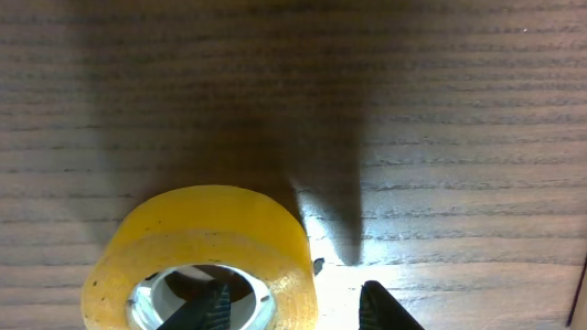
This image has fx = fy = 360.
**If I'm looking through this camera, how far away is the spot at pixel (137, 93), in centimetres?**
Around 7.9 centimetres

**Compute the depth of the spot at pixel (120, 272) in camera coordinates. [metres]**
Around 0.077 metres

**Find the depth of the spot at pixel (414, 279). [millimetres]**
Around 107 millimetres

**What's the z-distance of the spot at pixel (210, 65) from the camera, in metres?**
Around 0.077 metres

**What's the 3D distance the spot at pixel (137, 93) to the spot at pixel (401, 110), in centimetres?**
Around 6.0 centimetres

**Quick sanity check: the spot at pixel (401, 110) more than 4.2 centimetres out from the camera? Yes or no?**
Yes

